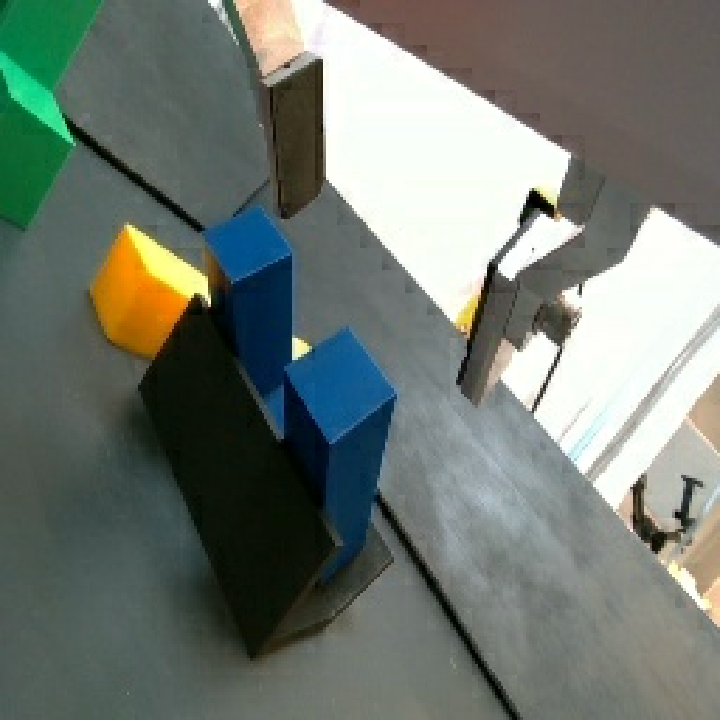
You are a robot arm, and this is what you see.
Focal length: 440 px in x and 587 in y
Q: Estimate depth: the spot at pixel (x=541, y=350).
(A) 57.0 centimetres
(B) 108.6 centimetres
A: A
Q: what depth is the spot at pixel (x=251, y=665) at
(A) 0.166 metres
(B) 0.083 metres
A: A
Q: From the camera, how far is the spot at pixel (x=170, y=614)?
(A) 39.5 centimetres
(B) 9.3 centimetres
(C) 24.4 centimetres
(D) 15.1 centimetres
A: D
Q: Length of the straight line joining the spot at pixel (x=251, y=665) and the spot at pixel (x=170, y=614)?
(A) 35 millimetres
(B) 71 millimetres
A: A
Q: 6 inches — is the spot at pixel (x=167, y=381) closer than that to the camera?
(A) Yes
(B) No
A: B
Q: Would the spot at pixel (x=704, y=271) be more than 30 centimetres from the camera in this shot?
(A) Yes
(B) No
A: A
